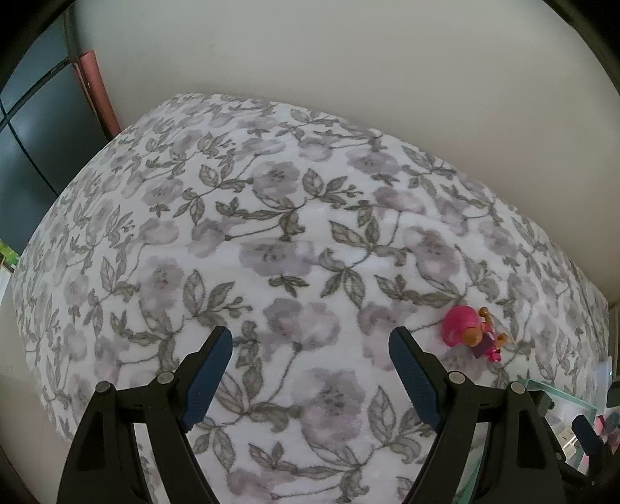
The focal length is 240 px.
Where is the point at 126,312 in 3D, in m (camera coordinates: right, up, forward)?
(-0.201, -0.050, 0.202)

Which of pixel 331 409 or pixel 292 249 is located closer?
pixel 331 409

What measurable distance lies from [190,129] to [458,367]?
538 mm

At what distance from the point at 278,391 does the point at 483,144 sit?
0.437 m

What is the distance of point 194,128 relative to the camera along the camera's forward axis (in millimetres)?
354

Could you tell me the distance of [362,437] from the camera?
0.160 metres

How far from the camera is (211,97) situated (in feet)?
1.380

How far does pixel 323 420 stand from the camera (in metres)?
0.168

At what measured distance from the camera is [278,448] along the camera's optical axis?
0.155 metres

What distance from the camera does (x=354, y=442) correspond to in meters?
0.158

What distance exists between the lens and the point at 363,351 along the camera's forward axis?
194mm

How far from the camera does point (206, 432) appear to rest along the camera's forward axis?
15.7 centimetres

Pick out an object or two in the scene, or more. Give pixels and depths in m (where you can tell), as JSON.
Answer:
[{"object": "dark cabinet", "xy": [35, 128]}, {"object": "floral bedspread", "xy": [271, 232], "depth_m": 0.248}]

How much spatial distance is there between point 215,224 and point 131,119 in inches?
38.59

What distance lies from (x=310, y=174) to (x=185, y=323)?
0.225 metres

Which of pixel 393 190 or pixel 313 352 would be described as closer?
pixel 313 352

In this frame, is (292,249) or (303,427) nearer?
(303,427)

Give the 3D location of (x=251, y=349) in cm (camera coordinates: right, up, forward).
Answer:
(-5.0, -7.2, 19.4)
